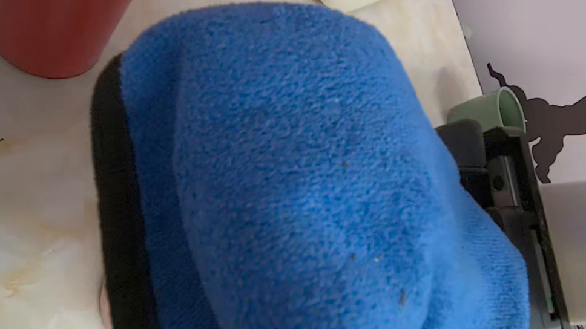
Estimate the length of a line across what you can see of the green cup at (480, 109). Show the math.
Physical size ≈ 9.6 cm
Endpoints: (451, 109), (522, 109)
Size in pixels = 522 - 451 = 71 px
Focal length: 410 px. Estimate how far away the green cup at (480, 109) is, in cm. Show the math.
Distance from the camera = focal length × physical size / size in pixels = 410 × 9.6 / 71 = 55.4 cm
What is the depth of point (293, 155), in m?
0.07
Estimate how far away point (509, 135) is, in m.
0.16
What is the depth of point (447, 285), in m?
0.10
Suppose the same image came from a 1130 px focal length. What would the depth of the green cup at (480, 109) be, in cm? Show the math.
Distance from the camera = focal length × physical size / size in pixels = 1130 × 9.6 / 71 = 152.8 cm
